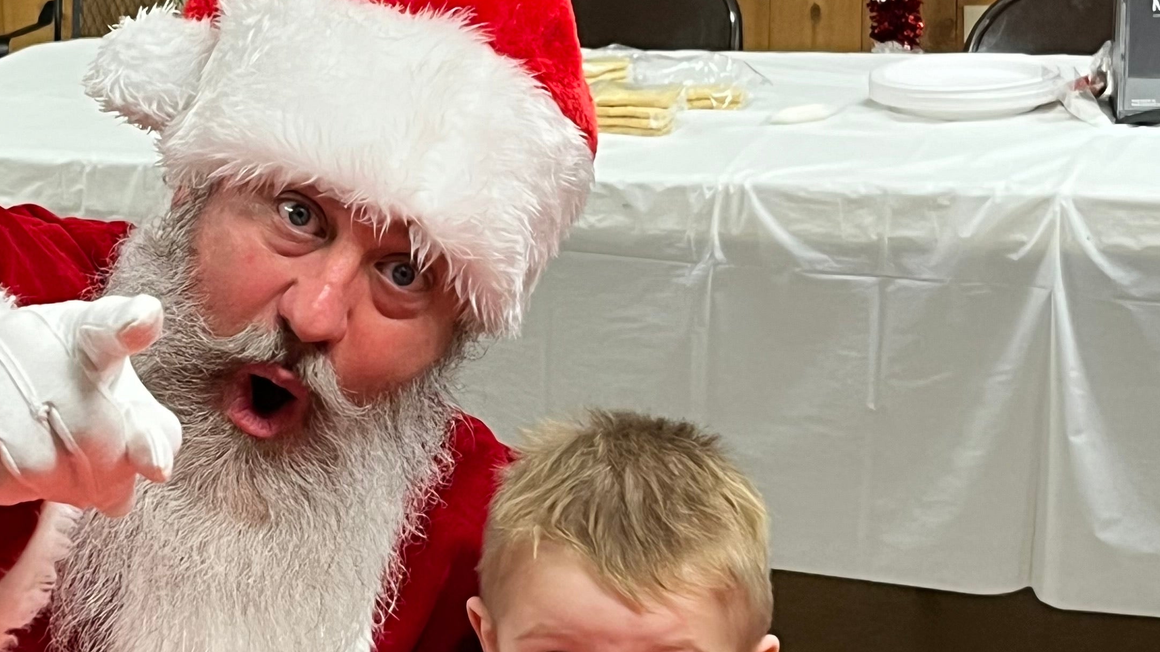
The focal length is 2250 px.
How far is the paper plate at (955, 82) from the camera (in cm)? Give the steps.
Endpoints: (867, 87), (1066, 87)
Physical span ≈ 26.5 cm
Apparent span = 1066 - 867 = 199 px
Distance from the camera = focal length × physical span / apparent span = 2250 × 26.5 / 199 = 299.6 cm
